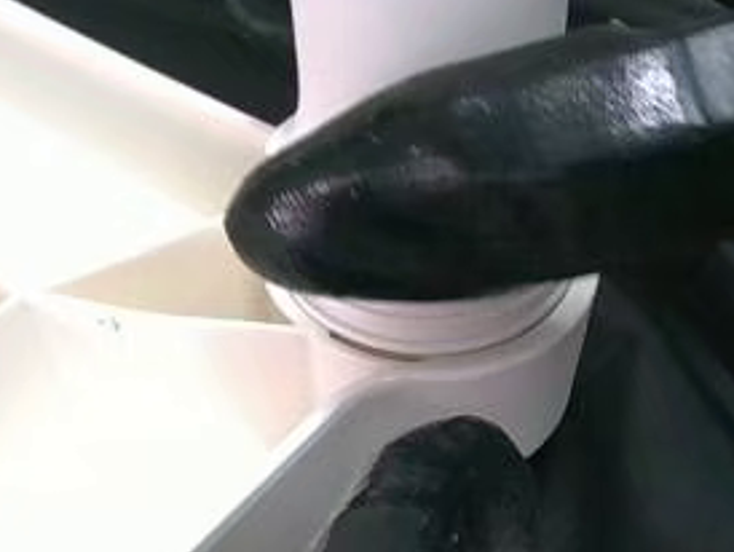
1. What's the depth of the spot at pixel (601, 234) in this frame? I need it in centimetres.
10.8 cm.
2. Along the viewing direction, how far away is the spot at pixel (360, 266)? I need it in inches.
4.5 in.
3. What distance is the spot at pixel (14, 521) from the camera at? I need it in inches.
7.8 in.
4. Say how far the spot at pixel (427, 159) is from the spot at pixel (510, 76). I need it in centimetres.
1.1 cm.
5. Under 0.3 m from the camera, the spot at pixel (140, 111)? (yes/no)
Yes.
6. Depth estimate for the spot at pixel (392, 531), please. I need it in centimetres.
7.3 cm.
